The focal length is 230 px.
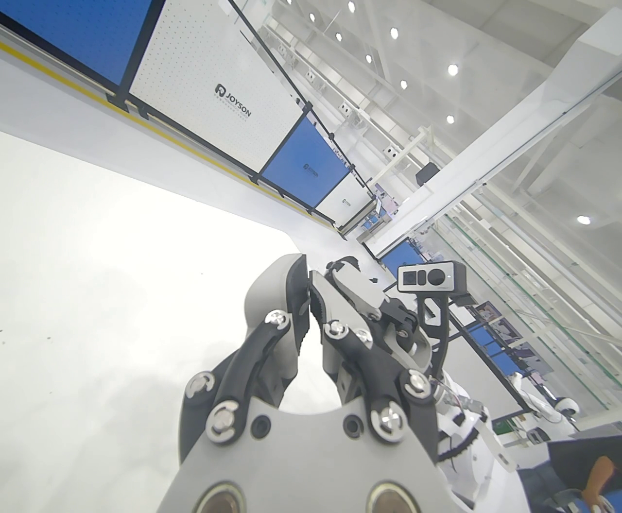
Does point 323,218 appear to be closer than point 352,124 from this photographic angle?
Yes

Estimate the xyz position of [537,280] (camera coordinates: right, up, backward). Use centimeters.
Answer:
(437.9, -16.2, -407.6)

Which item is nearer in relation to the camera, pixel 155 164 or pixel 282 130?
pixel 155 164

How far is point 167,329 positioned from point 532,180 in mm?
5442

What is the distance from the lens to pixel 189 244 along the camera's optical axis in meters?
0.41

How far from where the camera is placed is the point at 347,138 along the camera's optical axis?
16.641ft

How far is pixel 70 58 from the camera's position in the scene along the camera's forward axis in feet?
4.21

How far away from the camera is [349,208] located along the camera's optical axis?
3789 mm

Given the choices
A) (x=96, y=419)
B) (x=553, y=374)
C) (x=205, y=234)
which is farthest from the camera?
(x=553, y=374)

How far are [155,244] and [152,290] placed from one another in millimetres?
90

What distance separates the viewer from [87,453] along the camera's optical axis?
169 millimetres

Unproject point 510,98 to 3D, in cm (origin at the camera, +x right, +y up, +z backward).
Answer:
(287.7, 245.4, -297.0)

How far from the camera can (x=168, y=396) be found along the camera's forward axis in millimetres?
239

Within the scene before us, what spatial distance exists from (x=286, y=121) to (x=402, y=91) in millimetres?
3966

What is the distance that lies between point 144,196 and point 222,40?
1876 millimetres

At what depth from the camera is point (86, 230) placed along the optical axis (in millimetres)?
283

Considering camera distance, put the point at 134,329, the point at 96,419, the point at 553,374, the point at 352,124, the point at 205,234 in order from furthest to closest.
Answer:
the point at 352,124 > the point at 553,374 > the point at 205,234 > the point at 134,329 > the point at 96,419

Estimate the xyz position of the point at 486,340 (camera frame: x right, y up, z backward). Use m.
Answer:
(3.183, -1.214, -3.852)

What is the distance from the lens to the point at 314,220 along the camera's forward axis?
11.034 feet

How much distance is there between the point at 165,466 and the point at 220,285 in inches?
10.08

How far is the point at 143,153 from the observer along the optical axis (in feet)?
4.69

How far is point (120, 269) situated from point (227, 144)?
7.244 feet

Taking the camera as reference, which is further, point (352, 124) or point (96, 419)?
point (352, 124)
